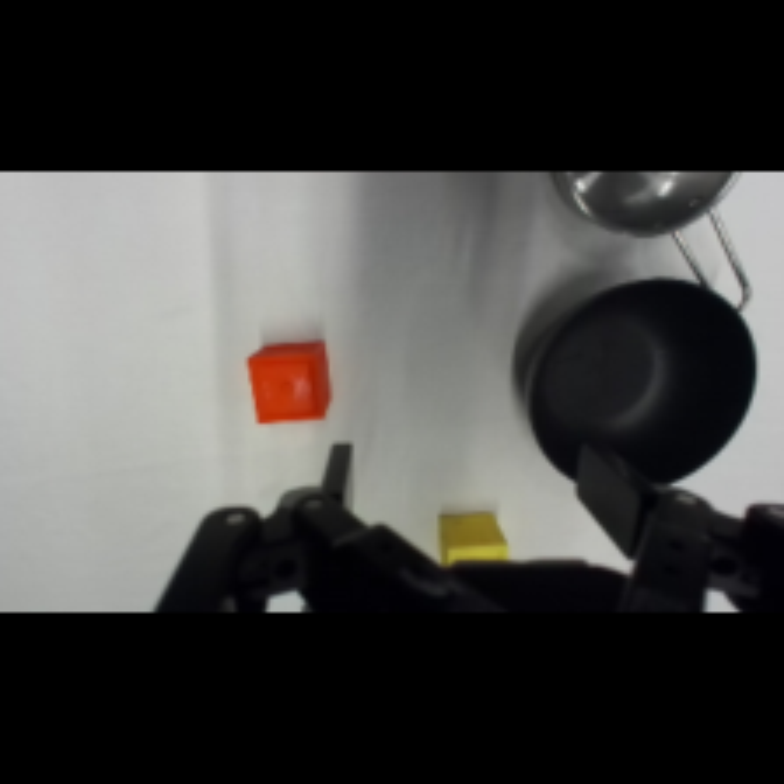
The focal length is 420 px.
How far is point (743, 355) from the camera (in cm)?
32.1
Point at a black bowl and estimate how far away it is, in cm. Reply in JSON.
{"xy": [635, 379], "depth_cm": 38.4}
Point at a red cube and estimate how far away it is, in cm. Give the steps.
Pixel: (288, 383)
Edges: (250, 381), (327, 381)
Apparent size = 327 - 250 = 77 px
True size ≈ 6.0 cm
Depth = focal length * true size / apparent size = 420 * 6.0 / 77 = 32.7 cm
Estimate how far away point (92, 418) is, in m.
0.393
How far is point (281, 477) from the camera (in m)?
0.413
